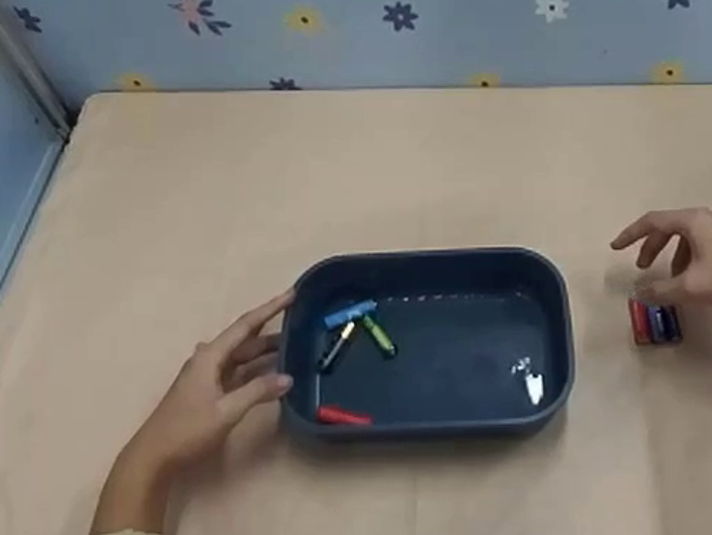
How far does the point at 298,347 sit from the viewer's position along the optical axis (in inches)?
28.35

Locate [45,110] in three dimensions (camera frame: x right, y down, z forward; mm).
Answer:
(-365, -190, 959)

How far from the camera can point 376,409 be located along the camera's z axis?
671mm

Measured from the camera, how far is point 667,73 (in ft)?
2.65

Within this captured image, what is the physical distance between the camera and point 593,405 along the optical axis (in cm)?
64.5

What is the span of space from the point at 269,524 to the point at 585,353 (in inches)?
11.88

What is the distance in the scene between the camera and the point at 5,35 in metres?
0.86

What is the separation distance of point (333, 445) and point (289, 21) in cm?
45.2

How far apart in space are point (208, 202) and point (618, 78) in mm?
474

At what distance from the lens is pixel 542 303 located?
0.68 metres

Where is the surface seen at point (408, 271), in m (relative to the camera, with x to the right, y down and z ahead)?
(0.052, 0.004, 0.727)

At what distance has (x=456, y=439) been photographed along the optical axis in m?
0.65

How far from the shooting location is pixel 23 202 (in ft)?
3.10

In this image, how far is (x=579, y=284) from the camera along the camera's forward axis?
70.5 centimetres

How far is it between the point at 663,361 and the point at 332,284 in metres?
0.32

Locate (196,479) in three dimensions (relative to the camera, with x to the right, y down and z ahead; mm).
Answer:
(-129, 176, 682)

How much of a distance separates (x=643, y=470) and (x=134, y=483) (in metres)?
0.39
